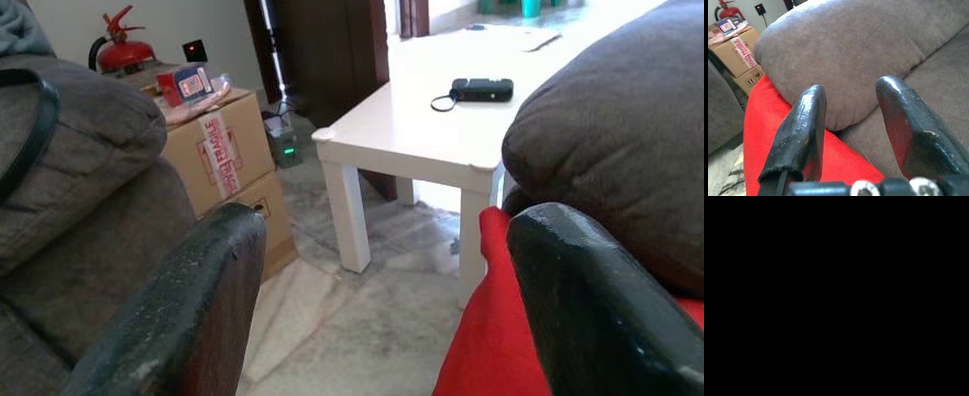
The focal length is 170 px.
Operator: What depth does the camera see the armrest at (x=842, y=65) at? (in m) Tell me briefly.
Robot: 0.266m.
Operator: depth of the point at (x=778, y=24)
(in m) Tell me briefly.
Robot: The depth is 0.317m.
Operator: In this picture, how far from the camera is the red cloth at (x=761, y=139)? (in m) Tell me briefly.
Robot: Maybe 0.286m.
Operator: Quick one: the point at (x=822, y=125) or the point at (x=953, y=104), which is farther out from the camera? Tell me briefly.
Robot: Looks like the point at (x=953, y=104).
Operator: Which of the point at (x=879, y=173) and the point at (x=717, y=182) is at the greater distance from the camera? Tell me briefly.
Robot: That would be the point at (x=717, y=182).
